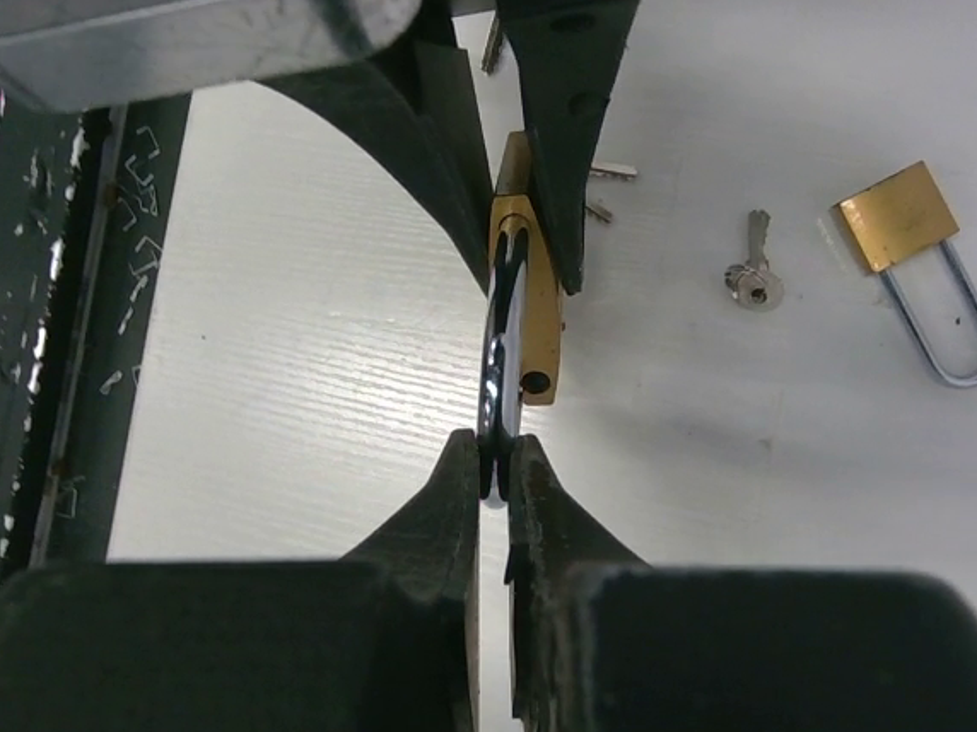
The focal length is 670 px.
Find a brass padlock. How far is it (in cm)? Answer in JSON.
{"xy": [899, 215], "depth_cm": 20.9}
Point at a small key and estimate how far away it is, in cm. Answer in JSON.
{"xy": [752, 282], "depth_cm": 22.3}
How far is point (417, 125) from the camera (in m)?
0.132
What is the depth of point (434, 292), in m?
0.245
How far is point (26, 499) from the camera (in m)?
0.274
